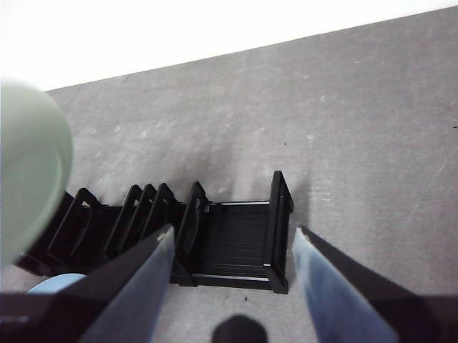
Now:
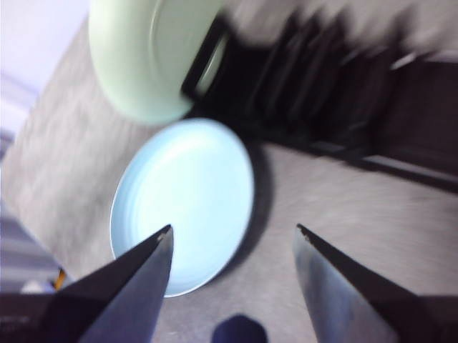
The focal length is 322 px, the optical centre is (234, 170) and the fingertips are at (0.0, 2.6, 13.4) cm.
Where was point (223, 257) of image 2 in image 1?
out of view
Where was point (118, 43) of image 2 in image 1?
out of view
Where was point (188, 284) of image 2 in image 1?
out of view
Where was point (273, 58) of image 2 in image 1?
[123, 213]
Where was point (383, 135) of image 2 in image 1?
[202, 258]
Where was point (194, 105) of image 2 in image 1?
[60, 264]
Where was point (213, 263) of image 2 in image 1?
out of view
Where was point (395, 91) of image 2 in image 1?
[207, 226]
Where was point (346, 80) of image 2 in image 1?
[178, 221]
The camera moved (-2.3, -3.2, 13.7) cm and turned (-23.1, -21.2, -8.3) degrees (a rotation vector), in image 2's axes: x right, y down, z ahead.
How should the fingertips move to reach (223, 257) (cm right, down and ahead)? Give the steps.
Match in image 1: out of view, so can't triangulate
Depth ≈ 31.6 cm
Right of the camera = (x - centre x) · depth / focal length = (223 - 234) · 31.6 / 322 = -1.1 cm
Down from the camera = (y - centre y) · depth / focal length = (257 - 170) · 31.6 / 322 = 8.5 cm
Offset = (right, down, depth) - fingertips = (-1.1, 8.5, 31.6) - (0.0, 2.6, 13.4) = (-1.1, 5.9, 18.2) cm
Between the fingers? no
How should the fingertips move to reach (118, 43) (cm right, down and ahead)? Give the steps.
Match in image 1: out of view, so can't triangulate
Depth ≈ 26.2 cm
Right of the camera = (x - centre x) · depth / focal length = (118 - 234) · 26.2 / 322 = -9.4 cm
Down from the camera = (y - centre y) · depth / focal length = (43 - 170) · 26.2 / 322 = -10.3 cm
Offset = (right, down, depth) - fingertips = (-9.4, -10.3, 26.2) - (0.0, 2.6, 13.4) = (-9.4, -12.9, 12.8) cm
Between the fingers? no
